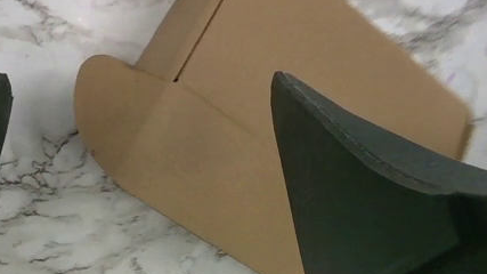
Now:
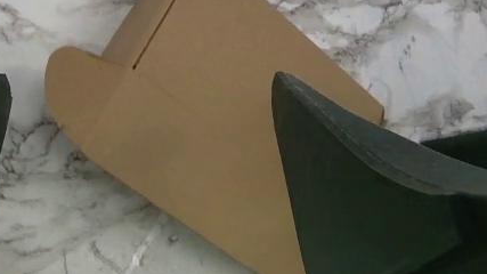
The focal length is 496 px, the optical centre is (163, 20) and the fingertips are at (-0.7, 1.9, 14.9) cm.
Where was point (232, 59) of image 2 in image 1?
[291, 63]
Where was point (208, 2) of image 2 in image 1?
out of view
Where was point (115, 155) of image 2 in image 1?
[154, 181]
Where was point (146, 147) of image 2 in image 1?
[190, 170]
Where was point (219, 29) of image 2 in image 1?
[276, 27]
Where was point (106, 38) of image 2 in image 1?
[147, 35]
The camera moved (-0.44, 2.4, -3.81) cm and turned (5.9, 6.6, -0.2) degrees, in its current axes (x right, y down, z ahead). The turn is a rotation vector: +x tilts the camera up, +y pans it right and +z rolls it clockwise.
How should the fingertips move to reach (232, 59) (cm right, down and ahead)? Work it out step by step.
Match in image 1: (291, 63)
Lens distortion: small
With the camera's turn undone = (291, 63) rotated by (-5.9, -6.6, 0.2) degrees = (233, 114)
Parallax in y = 114 - 59 = 55 px
Pixels from centre = 114 - 20 = 94 px
Depth = (focal length * move down - pixels from centre * move ahead) / parallax = (496 * 2.4 - 94 * (-3.81)) / 55 = (1190.4 - (-358.14)) / 55 = 1548.54 / 55 = 28.2 cm
Right of the camera = (x - centre x) * depth / focal length = (232 - 163) * 28.2 / 496 = 3.9 cm
Down from the camera = (y - centre y) * depth / focal length = (59 - 20) * 28.2 / 496 = 2.2 cm
Offset = (right, down, depth) - fingertips = (3.9, 2.2, 28.2) - (-0.7, 1.9, 14.9) = (4.6, 0.3, 13.3) cm
Is that point where the fingertips would close? no
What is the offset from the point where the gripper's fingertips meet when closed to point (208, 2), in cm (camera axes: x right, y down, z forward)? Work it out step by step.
Match in image 1: out of view, so can't triangulate
Depth ~ 27.9 cm
Right of the camera = (x - centre x) * depth / focal length = (208 - 163) * 27.9 / 496 = 2.5 cm
Down from the camera = (y - centre y) * depth / focal length = (2 - 20) * 27.9 / 496 = -1.0 cm
Offset = (right, down, depth) - fingertips = (2.5, -1.0, 27.9) - (-0.7, 1.9, 14.9) = (3.2, -2.9, 13.0) cm
Is that point where the fingertips would close? no
